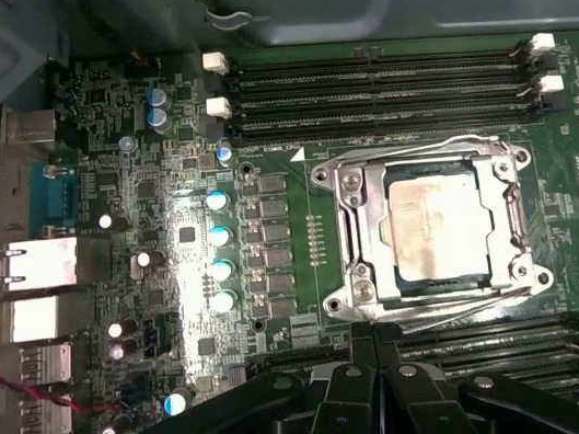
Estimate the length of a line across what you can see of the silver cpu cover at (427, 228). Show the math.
Physical size ≈ 8.1 cm
Endpoints: (340, 241), (522, 216)
Size in the image = √((522 - 340)² + (241 - 216)²) = 184 px
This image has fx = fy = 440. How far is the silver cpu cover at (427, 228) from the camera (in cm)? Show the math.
Distance from the camera = focal length · physical size / size in the image = 440 · 8.1 / 184 = 19.4 cm
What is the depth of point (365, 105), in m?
0.198
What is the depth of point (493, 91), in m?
0.204
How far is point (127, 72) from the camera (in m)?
0.192
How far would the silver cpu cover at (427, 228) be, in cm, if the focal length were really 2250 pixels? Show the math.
Distance from the camera = focal length · physical size / size in the image = 2250 · 8.1 / 184 = 99.0 cm
